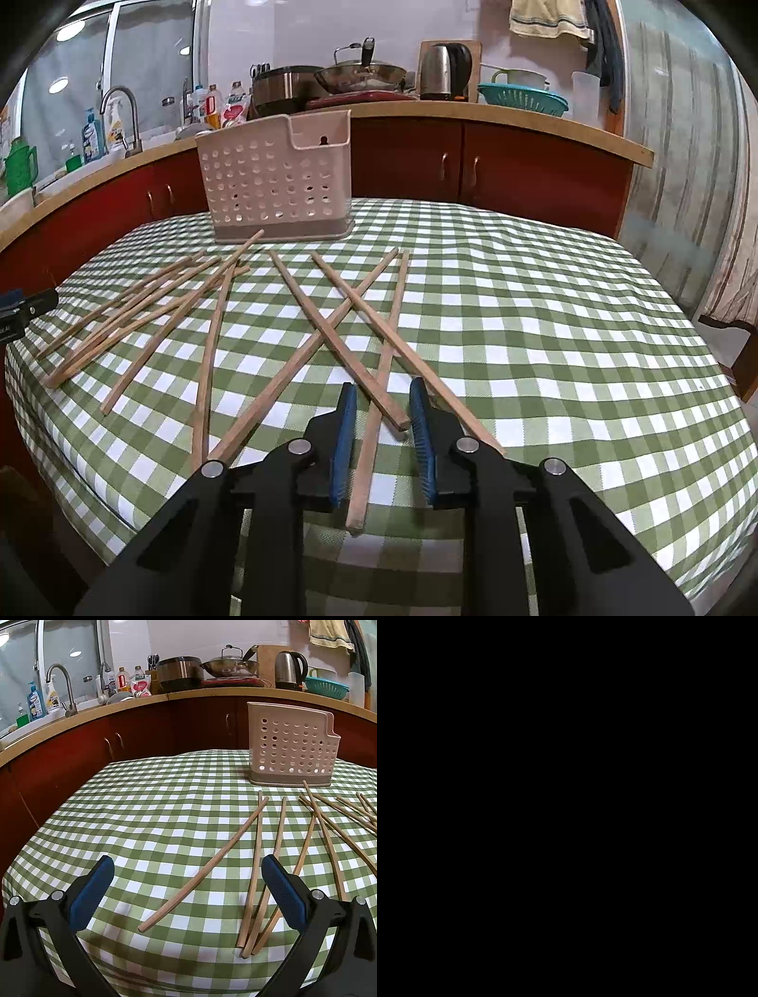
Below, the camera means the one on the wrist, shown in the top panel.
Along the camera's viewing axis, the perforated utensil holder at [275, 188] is 28.6 centimeters out.
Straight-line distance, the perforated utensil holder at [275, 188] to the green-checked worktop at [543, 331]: 29.8 centimeters.
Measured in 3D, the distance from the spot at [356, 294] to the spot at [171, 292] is 19.7 centimeters.
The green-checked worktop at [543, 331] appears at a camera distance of 18.4 centimeters.
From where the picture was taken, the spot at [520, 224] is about 36.4 centimeters away.
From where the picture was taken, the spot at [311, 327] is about 19.3 centimeters away.
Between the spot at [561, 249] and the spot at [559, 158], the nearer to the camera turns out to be the spot at [561, 249].
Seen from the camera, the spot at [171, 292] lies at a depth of 23.9 centimeters.
